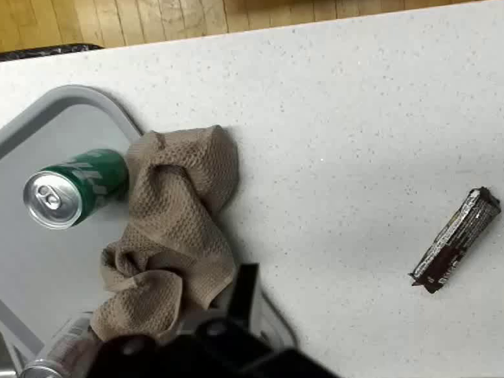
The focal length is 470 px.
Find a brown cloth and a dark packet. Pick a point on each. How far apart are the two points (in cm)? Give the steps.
Brown cloth: pixel (178, 211), depth ≈ 46.2 cm
Dark packet: pixel (455, 241), depth ≈ 49.4 cm
Gap across the image ≈ 28.2 cm
Depth gap = 49.4 - 46.2 = 3.2 cm
Total distance = √(gap across the image² + depth gap²) = √(28.2² + 3.2²) = 28.4 cm
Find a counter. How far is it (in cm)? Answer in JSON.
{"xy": [372, 127], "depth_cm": 48.3}
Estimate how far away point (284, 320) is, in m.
0.573
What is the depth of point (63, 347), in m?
0.515
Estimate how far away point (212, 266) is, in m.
0.526
